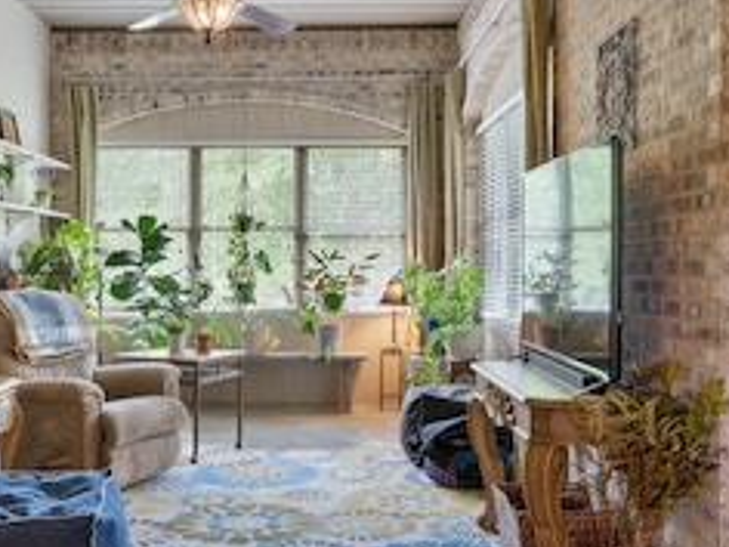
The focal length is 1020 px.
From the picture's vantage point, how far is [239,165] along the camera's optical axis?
8602 mm

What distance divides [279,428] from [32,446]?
2781 millimetres

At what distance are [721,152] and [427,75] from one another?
558cm

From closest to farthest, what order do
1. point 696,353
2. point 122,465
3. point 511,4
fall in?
1. point 696,353
2. point 122,465
3. point 511,4

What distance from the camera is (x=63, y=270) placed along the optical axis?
293 inches

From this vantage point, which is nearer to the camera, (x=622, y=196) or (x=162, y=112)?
(x=622, y=196)

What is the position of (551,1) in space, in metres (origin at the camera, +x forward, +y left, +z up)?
(5.21, -0.91, 1.34)

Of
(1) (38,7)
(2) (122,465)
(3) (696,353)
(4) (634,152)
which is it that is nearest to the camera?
(3) (696,353)

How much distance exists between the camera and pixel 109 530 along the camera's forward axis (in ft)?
10.8

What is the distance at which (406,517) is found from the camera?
4696 millimetres

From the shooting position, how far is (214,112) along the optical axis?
8.50 meters

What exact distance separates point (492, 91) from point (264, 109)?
1.96 meters

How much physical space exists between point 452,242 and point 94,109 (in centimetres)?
308

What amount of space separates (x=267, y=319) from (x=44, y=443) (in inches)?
143

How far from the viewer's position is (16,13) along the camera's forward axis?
7.45 meters

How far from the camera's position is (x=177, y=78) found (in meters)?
8.35

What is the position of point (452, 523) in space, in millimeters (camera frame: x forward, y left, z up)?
(4587, -393, -1137)

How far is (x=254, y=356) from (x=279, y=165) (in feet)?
5.39

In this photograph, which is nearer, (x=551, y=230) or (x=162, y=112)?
(x=551, y=230)

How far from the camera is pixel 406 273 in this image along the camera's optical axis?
826cm

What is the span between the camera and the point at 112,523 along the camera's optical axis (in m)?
3.33

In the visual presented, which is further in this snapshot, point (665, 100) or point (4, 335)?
point (4, 335)

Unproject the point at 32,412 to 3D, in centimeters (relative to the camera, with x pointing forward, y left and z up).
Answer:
(478, 160, -67)
